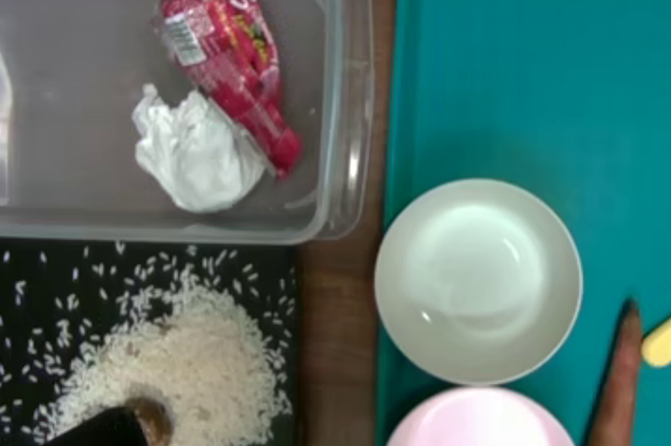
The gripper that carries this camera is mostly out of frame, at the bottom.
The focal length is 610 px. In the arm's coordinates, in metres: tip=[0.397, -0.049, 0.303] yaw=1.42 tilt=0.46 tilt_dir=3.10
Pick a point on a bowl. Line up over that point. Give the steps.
Bowl: pixel (477, 267)
Spot straight below the gripper: (435, 282)
Gap right in the image ≈ 0.026 m
Gap up in the image ≈ 0.010 m
Image right, in the arm's axes = (cos(yaw), sin(yaw)) = (cos(1.42), sin(1.42)) = (0.150, 0.989)
Image up, in the arm's axes = (-sin(yaw), cos(yaw)) = (-0.989, 0.150)
Move = gap right * image right + gap up * image up = 0.026 * (0.150, 0.989) + 0.010 * (-0.989, 0.150) = (-0.006, 0.027) m
Goal = tip + move = (0.397, -0.049) + (-0.006, 0.027) = (0.391, -0.022) m
Length of the move = sqrt((-0.006)^2 + 0.027^2) = 0.028 m
Already lined up (within 0.02 m)? 0.028 >= 0.02, so no
